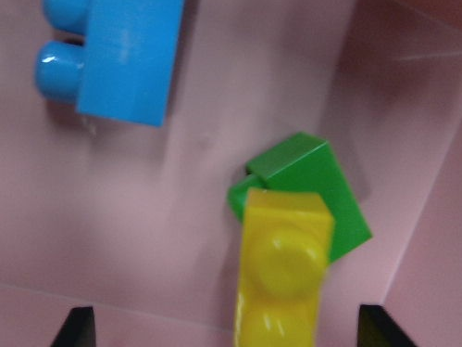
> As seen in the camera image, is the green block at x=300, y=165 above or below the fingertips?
Above
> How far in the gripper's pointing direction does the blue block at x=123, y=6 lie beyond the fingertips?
Roughly 37 mm
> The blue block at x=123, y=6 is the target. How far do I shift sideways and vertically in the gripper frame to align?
Left 43 mm, up 118 mm
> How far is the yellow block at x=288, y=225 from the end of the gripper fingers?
Roughly 39 mm
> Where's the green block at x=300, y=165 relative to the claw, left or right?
Right
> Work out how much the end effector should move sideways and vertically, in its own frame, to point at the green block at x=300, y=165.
Right 40 mm, up 46 mm
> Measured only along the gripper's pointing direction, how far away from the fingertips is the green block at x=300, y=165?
Roughly 62 mm
